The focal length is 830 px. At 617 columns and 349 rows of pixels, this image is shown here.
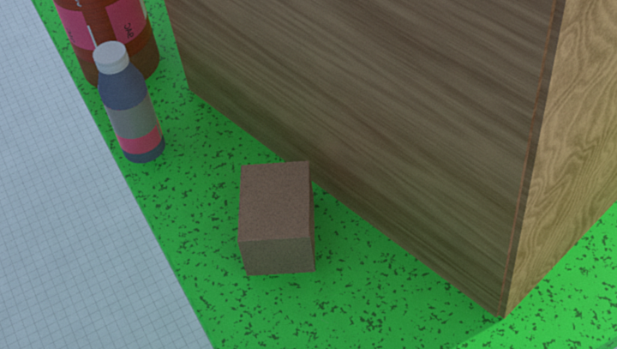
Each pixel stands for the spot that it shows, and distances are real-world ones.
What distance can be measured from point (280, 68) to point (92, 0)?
23.0 cm

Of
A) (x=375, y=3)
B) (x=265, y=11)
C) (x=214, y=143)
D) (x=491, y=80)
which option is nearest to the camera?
(x=491, y=80)

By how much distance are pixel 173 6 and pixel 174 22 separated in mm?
25

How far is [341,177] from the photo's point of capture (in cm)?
75.6

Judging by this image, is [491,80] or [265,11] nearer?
[491,80]

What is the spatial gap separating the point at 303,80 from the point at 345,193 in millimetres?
128

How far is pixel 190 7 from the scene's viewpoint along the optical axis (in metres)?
0.774

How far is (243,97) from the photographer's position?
0.810 meters

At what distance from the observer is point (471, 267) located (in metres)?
0.678

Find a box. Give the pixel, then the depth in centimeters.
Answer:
(277, 219), 71.5 centimeters

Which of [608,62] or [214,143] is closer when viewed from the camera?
[608,62]

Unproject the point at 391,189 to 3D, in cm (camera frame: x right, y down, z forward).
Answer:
(7.0, 1.3, 70.0)

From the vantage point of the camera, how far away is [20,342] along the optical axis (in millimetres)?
1778

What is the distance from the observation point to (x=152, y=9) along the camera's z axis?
3.275 ft

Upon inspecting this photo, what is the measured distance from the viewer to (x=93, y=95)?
91.3 cm

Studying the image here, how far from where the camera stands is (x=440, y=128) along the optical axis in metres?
0.589

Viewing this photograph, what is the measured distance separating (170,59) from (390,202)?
35.4 cm

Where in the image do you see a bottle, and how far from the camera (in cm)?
[128,104], 77.9 cm

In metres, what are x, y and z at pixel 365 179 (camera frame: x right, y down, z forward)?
(0.050, 0.004, 0.724)
